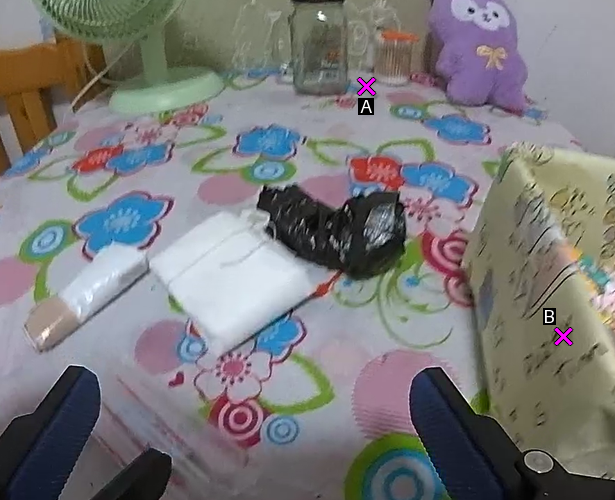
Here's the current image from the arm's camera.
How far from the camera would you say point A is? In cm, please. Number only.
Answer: 58.3
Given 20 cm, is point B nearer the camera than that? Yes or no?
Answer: Yes
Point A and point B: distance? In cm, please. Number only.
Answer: 52.9
